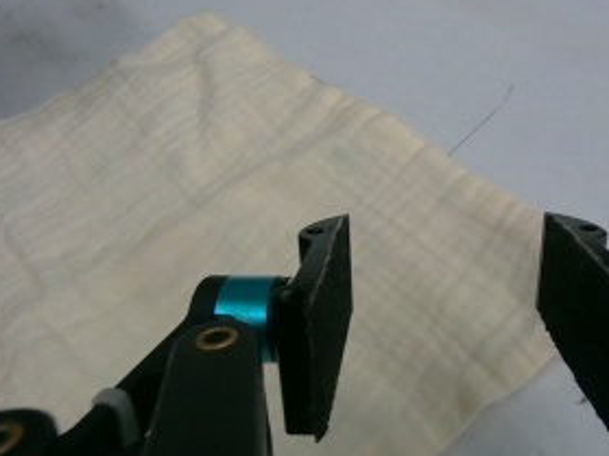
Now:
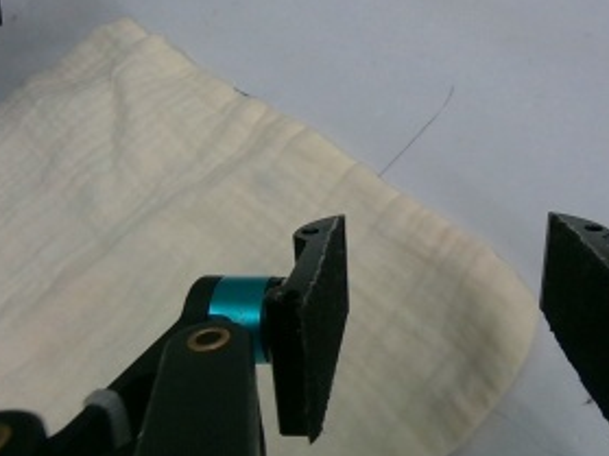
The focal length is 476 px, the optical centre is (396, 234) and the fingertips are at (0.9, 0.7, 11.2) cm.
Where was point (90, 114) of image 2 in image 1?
[178, 91]
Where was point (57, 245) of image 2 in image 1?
[149, 202]
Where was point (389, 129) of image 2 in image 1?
[456, 117]
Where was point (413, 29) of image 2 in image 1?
[475, 33]
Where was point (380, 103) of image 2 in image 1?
[447, 94]
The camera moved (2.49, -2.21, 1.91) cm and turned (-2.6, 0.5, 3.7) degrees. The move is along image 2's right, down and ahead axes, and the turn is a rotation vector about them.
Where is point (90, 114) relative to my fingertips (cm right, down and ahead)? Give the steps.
Match in image 1: (178, 91)
Lens distortion: small
With the camera's turn undone = (178, 91) rotated by (2.6, -0.5, -3.7) degrees = (160, 81)
Shift in x = 160 − 90 = 70 px
Pixels from centre = 160 − 396 = -236 px
Depth = (focal length × move right − pixels from centre × move ahead) / shift = (476 × 2.49 − (-236) × 1.91) / 70 = (1185.24 − (-450.76)) / 70 = 1636 / 70 = 23.4 cm
Right of the camera ≈ -15.2 cm
Down from the camera ≈ -6.0 cm
Offset = (right, down, depth) − fingertips = (-15.2, -6.0, 23.4) − (0.9, 0.7, 11.2) = (-16.1, -6.7, 12.2) cm
Between the fingers? no
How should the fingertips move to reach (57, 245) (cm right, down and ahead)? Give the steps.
Match in image 1: (149, 202)
Lens distortion: small
With the camera's turn undone = (149, 202) rotated by (2.6, -0.5, -3.7) degrees = (141, 196)
Shift in x = 141 − 57 = 84 px
Pixels from centre = 141 − 396 = -255 px
Depth = (focal length × move right − pixels from centre × move ahead) / shift = (476 × 2.49 − (-255) × 1.91) / 84 = (1185.24 − (-487.05)) / 84 = 1672.29 / 84 = 19.9 cm
Right of the camera ≈ -14.3 cm
Down from the camera ≈ 0.4 cm
Offset = (right, down, depth) − fingertips = (-14.3, 0.4, 19.9) − (0.9, 0.7, 11.2) = (-15.2, -0.3, 8.7) cm
Between the fingers? no
